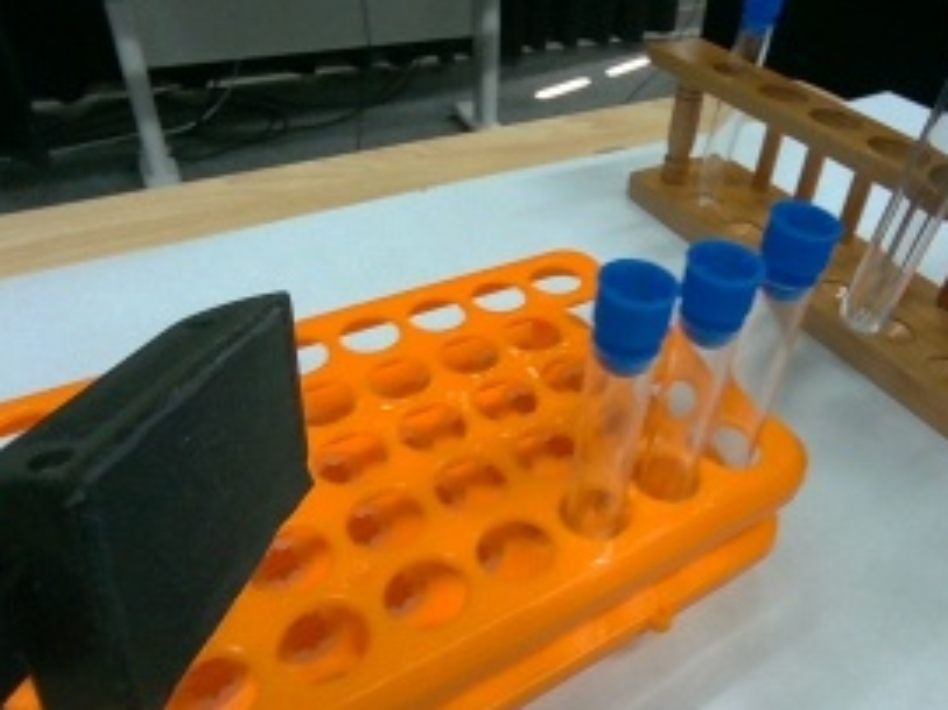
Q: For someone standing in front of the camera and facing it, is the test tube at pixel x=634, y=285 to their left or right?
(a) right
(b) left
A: (b) left
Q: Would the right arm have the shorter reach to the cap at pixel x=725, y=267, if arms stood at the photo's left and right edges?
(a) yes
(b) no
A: (a) yes
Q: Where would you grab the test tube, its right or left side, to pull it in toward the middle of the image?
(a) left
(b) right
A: (a) left
